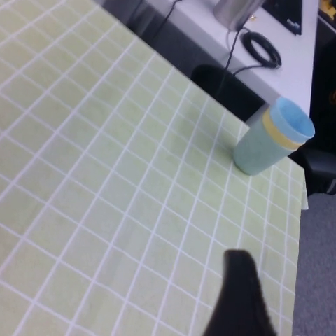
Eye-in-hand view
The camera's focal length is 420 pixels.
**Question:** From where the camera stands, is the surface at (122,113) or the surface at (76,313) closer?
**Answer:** The surface at (76,313).

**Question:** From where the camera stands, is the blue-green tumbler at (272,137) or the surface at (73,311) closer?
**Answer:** The surface at (73,311).

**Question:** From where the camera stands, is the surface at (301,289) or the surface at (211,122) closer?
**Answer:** The surface at (211,122).

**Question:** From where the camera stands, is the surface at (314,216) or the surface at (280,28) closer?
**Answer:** The surface at (280,28).

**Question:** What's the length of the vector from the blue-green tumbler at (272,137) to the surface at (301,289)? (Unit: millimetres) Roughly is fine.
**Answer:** Approx. 1361 mm.

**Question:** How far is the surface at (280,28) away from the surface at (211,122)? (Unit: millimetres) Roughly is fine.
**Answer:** Approx. 632 mm.

